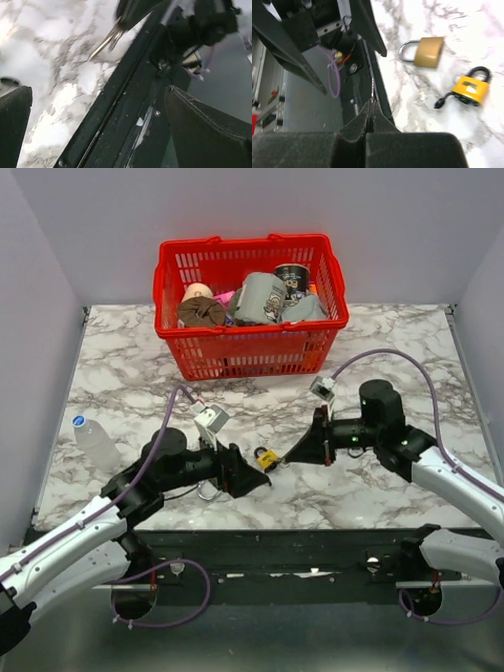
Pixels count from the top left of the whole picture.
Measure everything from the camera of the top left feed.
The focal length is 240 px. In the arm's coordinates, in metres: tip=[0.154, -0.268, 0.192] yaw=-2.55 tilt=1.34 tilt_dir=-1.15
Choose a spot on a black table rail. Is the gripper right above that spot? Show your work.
Black table rail: at (112, 112)
Spot straight below the gripper: (17, 124)
Error right in the picture ≈ 0.143 m
Error up in the picture ≈ 0.032 m
Picture right, in the arm's axes = (cos(yaw), sin(yaw)) = (cos(-2.55), sin(-2.55)) = (-0.830, -0.558)
Picture up, in the arm's axes = (-sin(yaw), cos(yaw)) = (0.558, -0.830)
Move = error right × picture right + error up × picture up = 0.143 × (-0.830, -0.558) + 0.032 × (0.558, -0.830) = (-0.101, -0.106) m
New position = tip + move = (0.154, -0.268) + (-0.101, -0.106) = (0.053, -0.374) m
Length of the move = √((-0.101)² + (-0.106)²) = 0.146 m
Lined up (within 0.02 m)? 0.146 ≥ 0.02, so no
